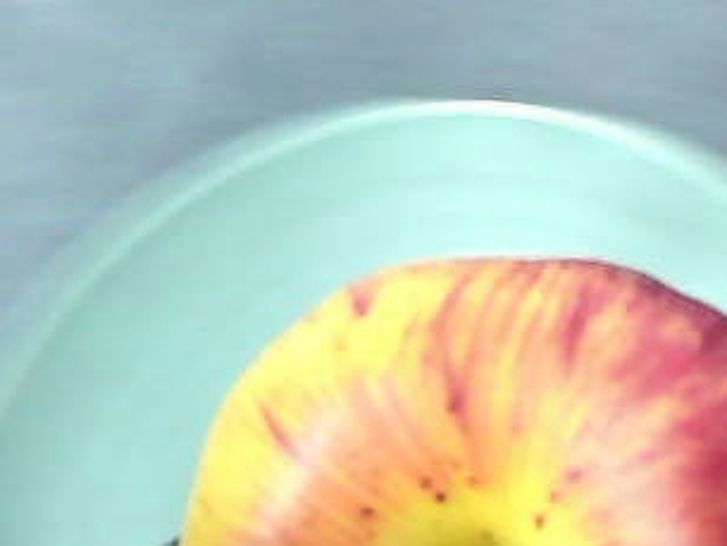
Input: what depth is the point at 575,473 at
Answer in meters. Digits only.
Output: 0.088
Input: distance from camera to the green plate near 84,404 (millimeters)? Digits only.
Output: 254
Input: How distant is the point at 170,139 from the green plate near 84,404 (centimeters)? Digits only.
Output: 7.0
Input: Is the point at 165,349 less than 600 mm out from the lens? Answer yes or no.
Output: Yes.
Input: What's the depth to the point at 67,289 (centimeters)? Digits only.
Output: 27.0
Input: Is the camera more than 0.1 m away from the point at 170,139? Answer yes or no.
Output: Yes.
